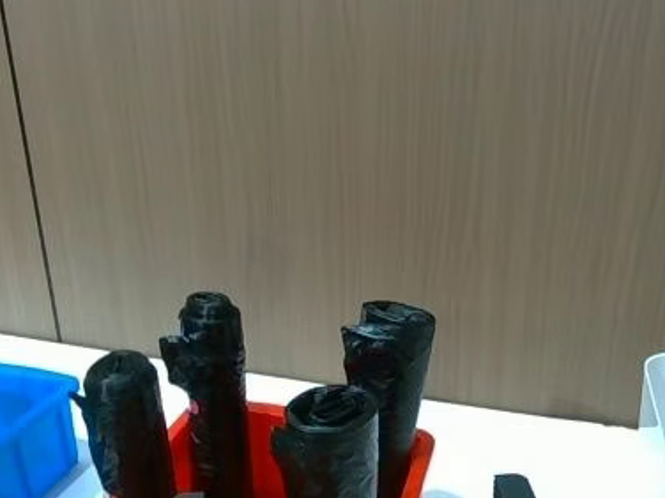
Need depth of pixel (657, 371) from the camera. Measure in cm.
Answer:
approximately 45.7 cm
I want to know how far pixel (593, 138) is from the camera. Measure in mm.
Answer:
approximately 523 mm
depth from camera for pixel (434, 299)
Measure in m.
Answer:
approximately 0.607 m
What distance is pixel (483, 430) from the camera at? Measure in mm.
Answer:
approximately 587 mm
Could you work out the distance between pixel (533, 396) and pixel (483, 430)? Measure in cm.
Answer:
approximately 5.7 cm
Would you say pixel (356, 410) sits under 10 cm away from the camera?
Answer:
no
